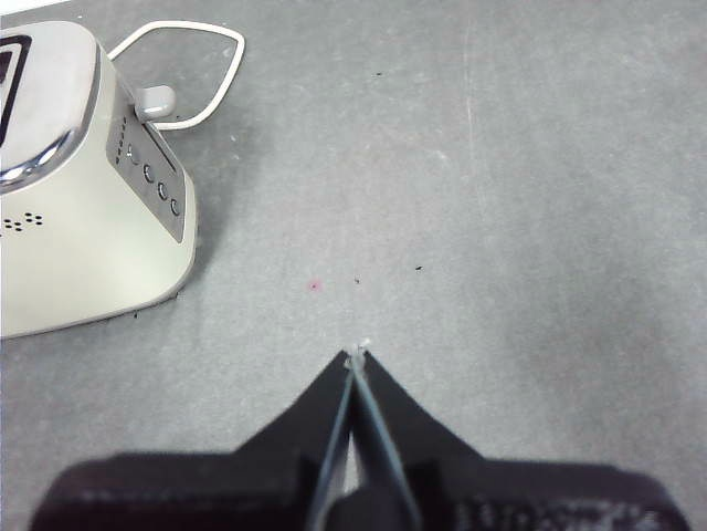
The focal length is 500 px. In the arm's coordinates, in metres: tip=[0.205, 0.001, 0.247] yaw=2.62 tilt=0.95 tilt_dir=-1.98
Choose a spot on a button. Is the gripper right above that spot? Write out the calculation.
Button: pixel (134, 155)
Where the gripper would land: (413, 495)
Offset right in the picture ≈ -0.177 m
Offset up in the picture ≈ 0.200 m
Picture right, in the arm's axes = (cos(yaw), sin(yaw)) = (cos(2.62), sin(2.62)) = (-0.867, 0.498)
Picture up, in the arm's axes = (-sin(yaw), cos(yaw)) = (-0.498, -0.867)
Move = offset right × picture right + offset up × picture up = -0.177 × (-0.867, 0.498) + 0.200 × (-0.498, -0.867) = (0.054, -0.262) m
Target = tip + move = (0.205, 0.001) + (0.054, -0.262) = (0.259, -0.261) m
Length of the move = √(0.054² + (-0.262)²) = 0.268 m
Lined up (within 0.02 m)? 0.268 ≥ 0.02, so no
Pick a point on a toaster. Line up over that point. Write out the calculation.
Toaster: pixel (99, 204)
Where the gripper would land: (413, 495)
Offset right in the picture ≈ -0.187 m
Offset up in the picture ≈ 0.154 m
Picture right, in the arm's axes = (cos(yaw), sin(yaw)) = (cos(2.62), sin(2.62)) = (-0.867, 0.498)
Picture up, in the arm's axes = (-sin(yaw), cos(yaw)) = (-0.498, -0.867)
Move = offset right × picture right + offset up × picture up = -0.187 × (-0.867, 0.498) + 0.154 × (-0.498, -0.867) = (0.085, -0.227) m
Target = tip + move = (0.205, 0.001) + (0.085, -0.227) = (0.290, -0.226) m
Length of the move = √(0.085² + (-0.227)²) = 0.242 m
Lined up before moving (within 0.02 m)? 0.242 ≥ 0.02, so no
